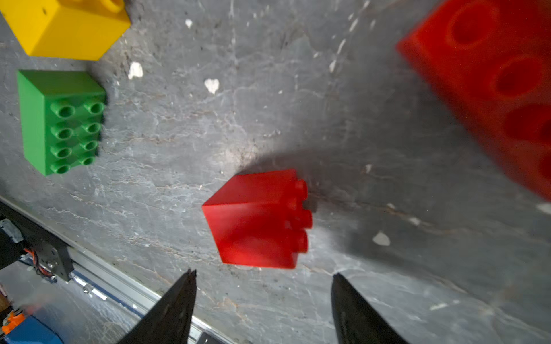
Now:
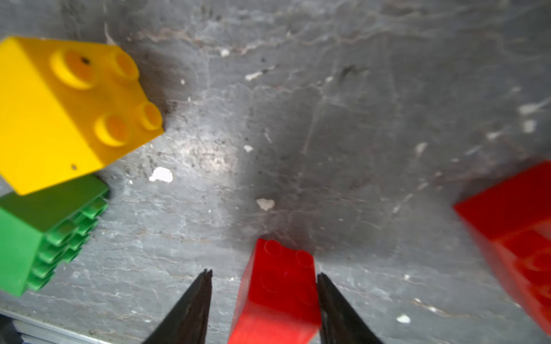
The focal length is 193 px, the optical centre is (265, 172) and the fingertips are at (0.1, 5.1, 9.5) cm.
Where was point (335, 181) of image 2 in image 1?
[265, 42]
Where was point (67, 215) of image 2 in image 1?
[66, 93]
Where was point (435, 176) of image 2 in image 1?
[364, 9]
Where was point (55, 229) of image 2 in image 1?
[56, 100]
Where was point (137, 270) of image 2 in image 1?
[133, 182]
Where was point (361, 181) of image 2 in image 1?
[289, 35]
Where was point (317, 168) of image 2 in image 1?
[246, 29]
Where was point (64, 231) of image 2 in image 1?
[64, 106]
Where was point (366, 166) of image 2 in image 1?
[289, 15]
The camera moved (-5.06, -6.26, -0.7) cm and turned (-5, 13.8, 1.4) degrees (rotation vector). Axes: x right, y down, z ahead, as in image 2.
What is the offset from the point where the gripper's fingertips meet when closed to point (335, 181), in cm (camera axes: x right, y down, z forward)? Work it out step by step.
In image 1: (265, 42)
Lens distortion: small
Corrected for the turn = (265, 42) rotated by (5, -13.8, -1.4) degrees = (212, 12)
Parallax in y = 12 − 181 = -169 px
Pixels from centre = 12 − 172 = -160 px
Depth = (focal length × move down − pixels from centre × move ahead) ÷ parallax = (193 × (-6.26) − (-160) × (-0.7)) ÷ (-169) = (-1208.18 − 112) ÷ (-169) = -1320.18 ÷ (-169) = 7.8 cm
Right of the camera = (x − centre x) × depth ÷ focal length = (335 − 265) × 7.8 ÷ 193 = 2.8 cm
Down from the camera = (y − centre y) × depth ÷ focal length = (181 − 172) × 7.8 ÷ 193 = 0.4 cm
Offset = (right, down, depth) − fingertips = (2.8, 0.4, 7.8) − (0.1, 5.1, 9.5) = (2.7, -4.7, -1.7) cm
Would the fingertips close on that exact spot? no
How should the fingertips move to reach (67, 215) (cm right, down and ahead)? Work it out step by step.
In image 1: (66, 93)
Lens distortion: small
Corrected for the turn = (66, 93) rotated by (5, -13.8, -1.4) degrees = (-85, 44)
Parallax in y = 44 − 215 = -171 px
Pixels from centre = 44 − 172 = -128 px
Depth = (focal length × move down − pixels from centre × move ahead) ÷ parallax = (193 × (-6.26) − (-128) × (-0.7)) ÷ (-171) = (-1208.18 − 89.6) ÷ (-171) = -1297.78 ÷ (-171) = 7.6 cm
Right of the camera = (x − centre x) × depth ÷ focal length = (67 − 265) × 7.6 ÷ 193 = -7.8 cm
Down from the camera = (y − centre y) × depth ÷ focal length = (215 − 172) × 7.6 ÷ 193 = 1.7 cm
Offset = (right, down, depth) − fingertips = (-7.8, 1.7, 7.6) − (0.1, 5.1, 9.5) = (-7.9, -3.4, -1.9) cm
Would the fingertips close on that exact spot? no
